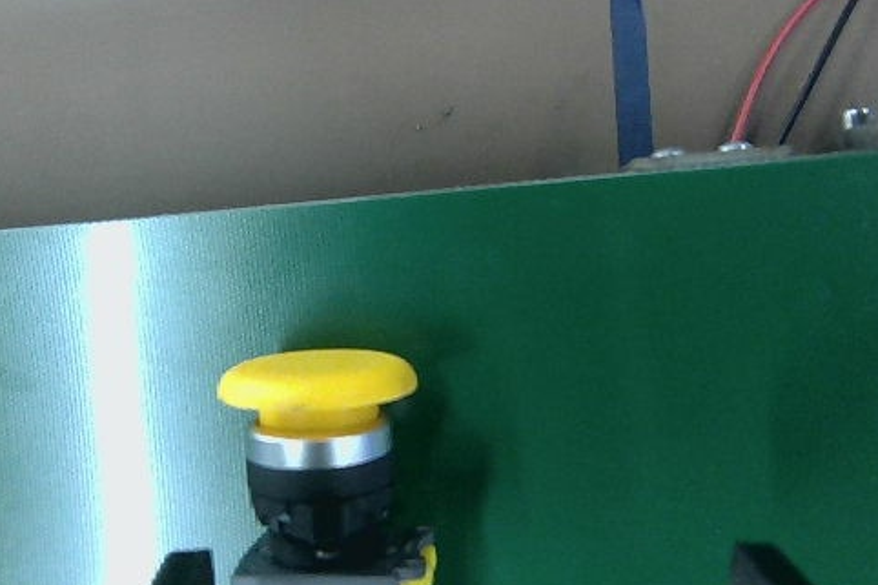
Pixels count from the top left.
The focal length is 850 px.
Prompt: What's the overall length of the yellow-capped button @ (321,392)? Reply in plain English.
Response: Measured end to end, the yellow-capped button @ (321,392) is approximately 1.6 inches.

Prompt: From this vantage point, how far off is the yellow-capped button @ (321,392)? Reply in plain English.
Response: The yellow-capped button @ (321,392) appears at a camera distance of 6.7 inches.

